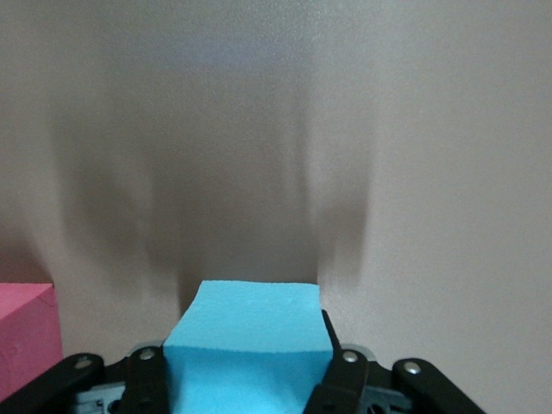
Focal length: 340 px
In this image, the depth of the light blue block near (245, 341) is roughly 11.5 cm.
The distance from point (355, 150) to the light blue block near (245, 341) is 9.5 cm.
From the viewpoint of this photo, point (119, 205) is 15.5 cm away.
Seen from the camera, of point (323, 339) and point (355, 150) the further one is point (355, 150).
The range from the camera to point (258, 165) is 15.3 cm.
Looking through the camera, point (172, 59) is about 14.2 cm away.
